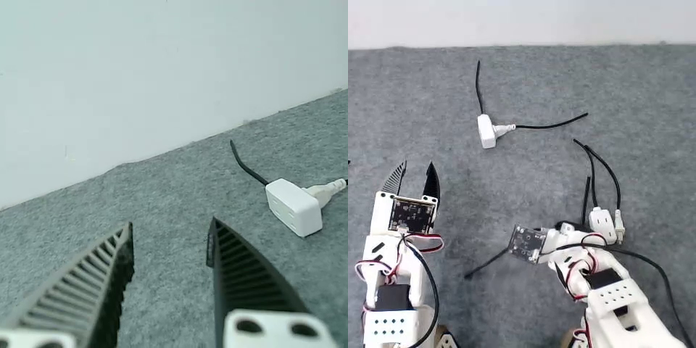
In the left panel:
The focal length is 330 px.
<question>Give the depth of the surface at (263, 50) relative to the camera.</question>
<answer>approx. 40.4 centimeters</answer>
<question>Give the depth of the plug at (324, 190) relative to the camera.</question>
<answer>approx. 26.9 centimeters</answer>
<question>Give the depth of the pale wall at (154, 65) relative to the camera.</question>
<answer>approx. 40.3 centimeters</answer>
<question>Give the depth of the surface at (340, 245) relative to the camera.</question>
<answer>approx. 24.5 centimeters</answer>
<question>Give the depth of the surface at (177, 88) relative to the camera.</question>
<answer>approx. 41.8 centimeters</answer>
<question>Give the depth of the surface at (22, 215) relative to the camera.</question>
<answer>approx. 44.6 centimeters</answer>
